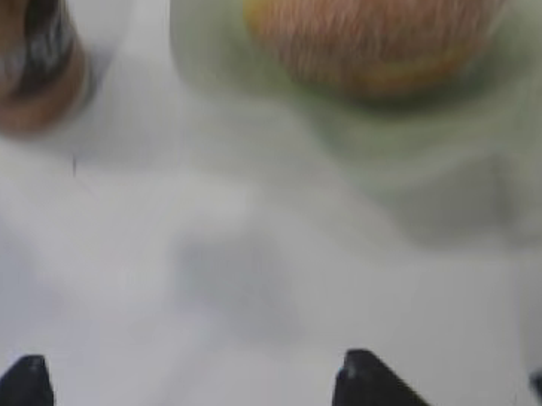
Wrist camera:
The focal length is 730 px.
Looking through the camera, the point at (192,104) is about 32 cm away.
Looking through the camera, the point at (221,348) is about 27 cm away.
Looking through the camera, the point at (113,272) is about 28 cm away.
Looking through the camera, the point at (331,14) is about 28 cm away.
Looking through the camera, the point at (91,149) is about 31 cm away.
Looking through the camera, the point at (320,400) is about 27 cm away.
